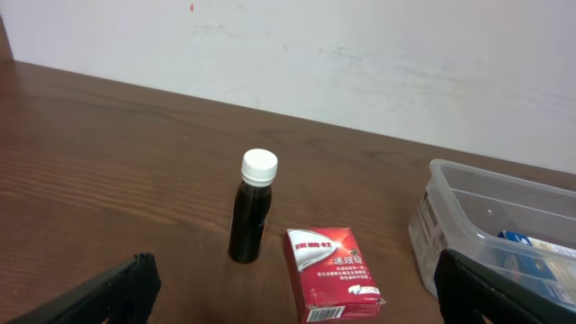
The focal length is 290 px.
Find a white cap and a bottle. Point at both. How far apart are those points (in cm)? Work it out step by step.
White cap: pixel (261, 161), depth ≈ 23.9 cm
Bottle: pixel (253, 202), depth ≈ 25.0 cm
Offset across the image ≈ 3.5 cm
Depth offset = 25.0 − 23.9 = 1.1 cm
Total distance = √(offset across the image² + depth offset²) = √(3.5² + 1.1²) = 3.7 cm
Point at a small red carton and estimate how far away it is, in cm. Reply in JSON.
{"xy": [337, 292], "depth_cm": 24.4}
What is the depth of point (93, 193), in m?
0.325
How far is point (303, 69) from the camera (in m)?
0.546
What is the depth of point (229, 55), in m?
0.537
